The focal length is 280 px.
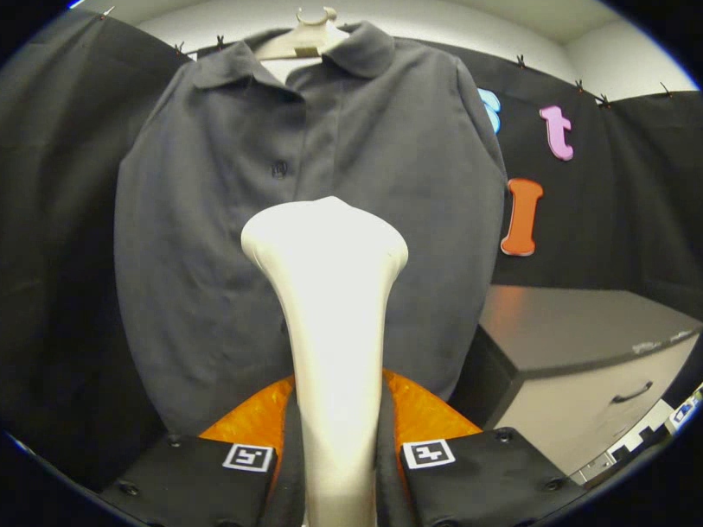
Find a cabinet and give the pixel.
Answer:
(584, 360)

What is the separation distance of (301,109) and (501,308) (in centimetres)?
40.7

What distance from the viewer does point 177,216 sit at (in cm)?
24.4

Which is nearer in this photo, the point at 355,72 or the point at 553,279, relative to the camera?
the point at 355,72

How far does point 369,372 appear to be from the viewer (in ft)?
0.37

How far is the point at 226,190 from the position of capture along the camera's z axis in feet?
0.82

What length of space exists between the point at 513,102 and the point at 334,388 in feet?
4.24

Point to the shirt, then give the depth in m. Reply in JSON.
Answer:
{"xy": [305, 156], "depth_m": 0.256}

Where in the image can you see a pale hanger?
(309, 37)

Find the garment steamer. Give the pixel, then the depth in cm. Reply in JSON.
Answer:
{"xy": [329, 326], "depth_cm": 11.6}

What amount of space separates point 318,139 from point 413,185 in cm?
10.8

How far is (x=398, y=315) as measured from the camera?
27.6cm

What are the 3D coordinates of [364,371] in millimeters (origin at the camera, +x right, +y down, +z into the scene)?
(6, 53, 112)

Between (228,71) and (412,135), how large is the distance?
0.753ft

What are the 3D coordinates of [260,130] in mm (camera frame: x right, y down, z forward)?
(-91, -155, 247)

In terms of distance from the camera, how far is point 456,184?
0.874 feet

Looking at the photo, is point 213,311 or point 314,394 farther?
point 213,311

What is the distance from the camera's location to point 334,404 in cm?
10.1

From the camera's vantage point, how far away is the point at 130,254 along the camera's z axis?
0.24m

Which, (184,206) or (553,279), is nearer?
(184,206)

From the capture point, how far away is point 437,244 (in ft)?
0.89
